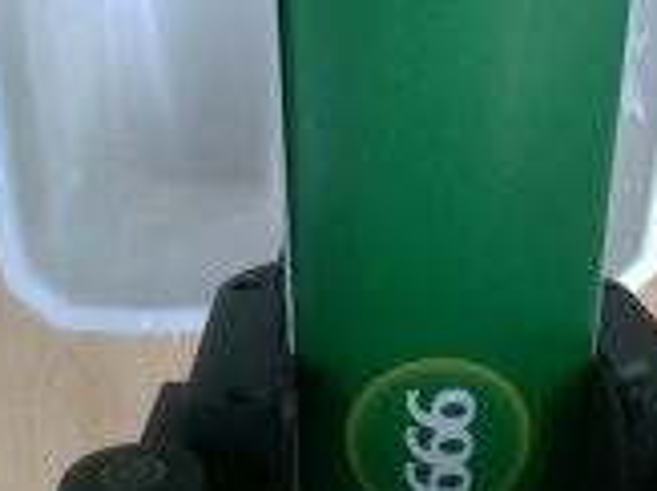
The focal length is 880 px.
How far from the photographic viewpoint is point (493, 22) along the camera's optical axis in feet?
0.246

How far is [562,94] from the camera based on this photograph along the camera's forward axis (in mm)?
77

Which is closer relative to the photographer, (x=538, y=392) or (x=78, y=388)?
(x=538, y=392)

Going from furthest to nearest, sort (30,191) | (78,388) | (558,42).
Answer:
(78,388)
(30,191)
(558,42)

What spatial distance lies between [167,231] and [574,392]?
9.36 inches

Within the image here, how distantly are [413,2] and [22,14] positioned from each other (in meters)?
0.196

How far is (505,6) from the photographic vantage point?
0.245ft

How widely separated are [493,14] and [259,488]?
46mm

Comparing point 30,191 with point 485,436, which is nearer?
point 485,436

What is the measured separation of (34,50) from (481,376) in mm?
206

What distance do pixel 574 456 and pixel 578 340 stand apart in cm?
1.2

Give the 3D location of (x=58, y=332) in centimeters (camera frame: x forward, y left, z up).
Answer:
(36.5, 11.2, -3.6)

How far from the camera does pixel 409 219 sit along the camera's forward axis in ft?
0.262

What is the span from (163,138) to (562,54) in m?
0.282

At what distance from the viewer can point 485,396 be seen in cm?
8.4

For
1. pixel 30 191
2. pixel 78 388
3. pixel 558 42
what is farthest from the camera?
pixel 78 388

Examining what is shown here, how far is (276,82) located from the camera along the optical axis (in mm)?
341

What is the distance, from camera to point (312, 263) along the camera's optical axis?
0.267ft

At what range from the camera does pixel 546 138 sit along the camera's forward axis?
78 millimetres

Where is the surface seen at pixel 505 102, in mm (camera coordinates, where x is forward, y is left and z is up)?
(77, -16, 12)

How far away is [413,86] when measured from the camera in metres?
0.077

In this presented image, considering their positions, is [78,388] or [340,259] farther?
[78,388]

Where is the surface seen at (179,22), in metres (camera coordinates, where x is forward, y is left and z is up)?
(0.333, 0.055, 0.083)
